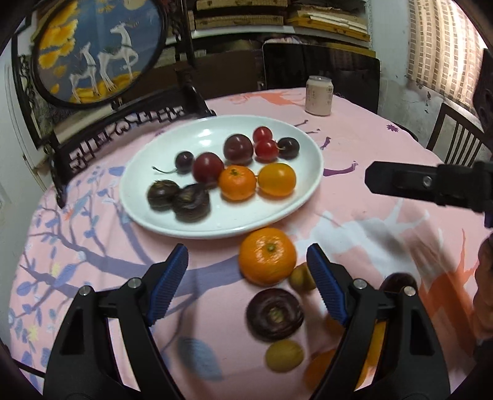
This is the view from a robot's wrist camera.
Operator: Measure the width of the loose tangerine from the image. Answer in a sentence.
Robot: I'd put it at 4.4 centimeters.
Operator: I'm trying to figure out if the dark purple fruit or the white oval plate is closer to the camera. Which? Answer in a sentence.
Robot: The nearer one is the dark purple fruit.
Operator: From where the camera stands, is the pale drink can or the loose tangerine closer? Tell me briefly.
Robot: Closer: the loose tangerine
